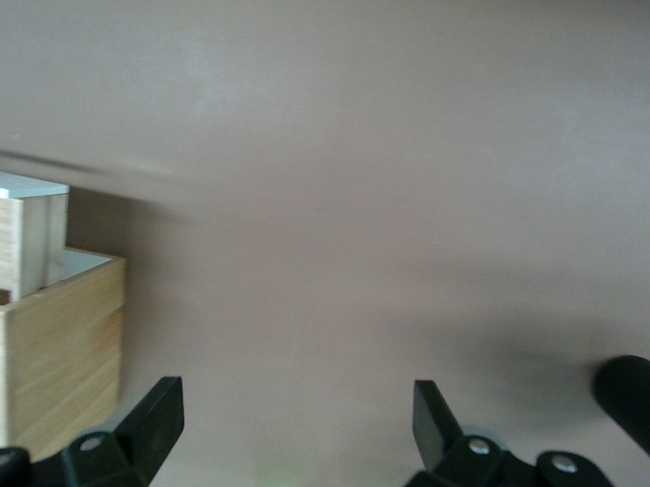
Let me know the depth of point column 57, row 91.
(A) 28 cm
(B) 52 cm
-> B
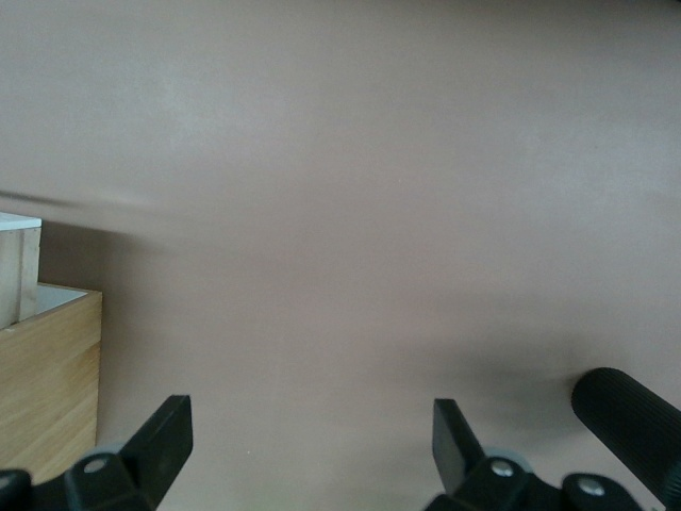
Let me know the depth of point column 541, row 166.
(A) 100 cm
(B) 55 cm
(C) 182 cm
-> B
